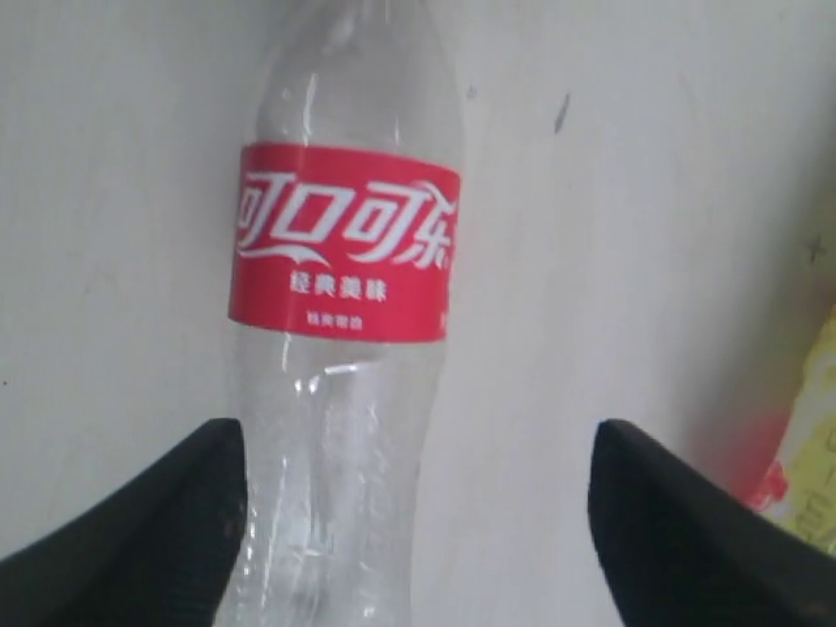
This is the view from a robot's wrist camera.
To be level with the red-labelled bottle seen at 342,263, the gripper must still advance 45 mm.
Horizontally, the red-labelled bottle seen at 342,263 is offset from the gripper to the left.
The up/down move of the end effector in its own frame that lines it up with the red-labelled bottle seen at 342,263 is 26 mm up.
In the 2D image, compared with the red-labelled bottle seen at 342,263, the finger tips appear lower.
